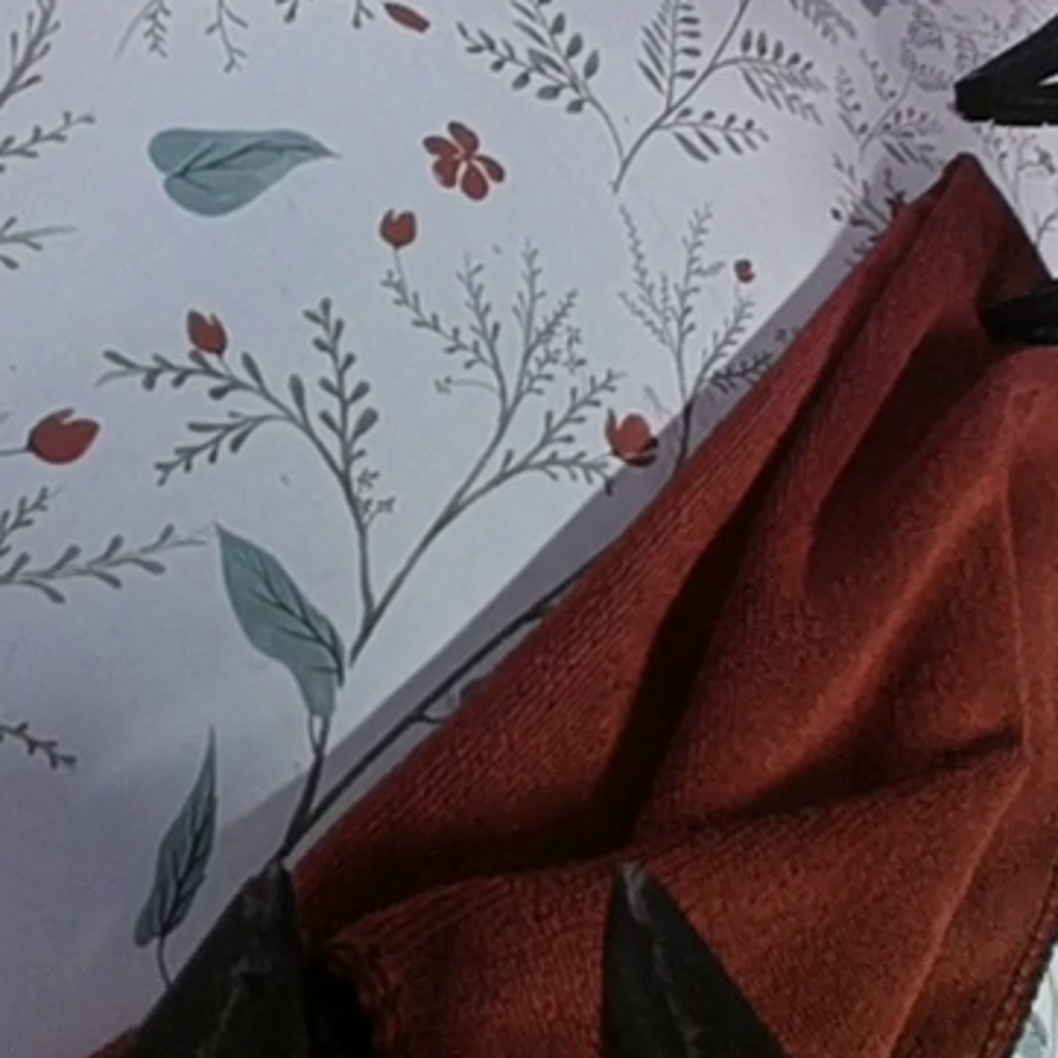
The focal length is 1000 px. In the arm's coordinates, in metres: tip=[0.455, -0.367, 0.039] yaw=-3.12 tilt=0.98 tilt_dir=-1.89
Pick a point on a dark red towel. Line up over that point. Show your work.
Dark red towel: pixel (846, 688)
Spot straight below the gripper: (400, 911)
Error right in the image ≈ 0.078 m
Error up in the image ≈ 0.030 m
Image right, in the arm's axes = (cos(yaw), sin(yaw)) = (cos(-3.12), sin(-3.12)) = (-1.000, -0.022)
Image up, in the arm's axes = (-sin(yaw), cos(yaw)) = (0.022, -1.000)
Move = error right × image right + error up × image up = 0.078 × (-1.000, -0.022) + 0.030 × (0.022, -1.000) = (-0.077, -0.032) m
New position = tip + move = (0.455, -0.367) + (-0.077, -0.032) = (0.378, -0.399) m
Length of the move = √((-0.077)² + (-0.032)²) = 0.083 m
Lined up already (within 0.02 m)? 0.083 ≥ 0.02, so no
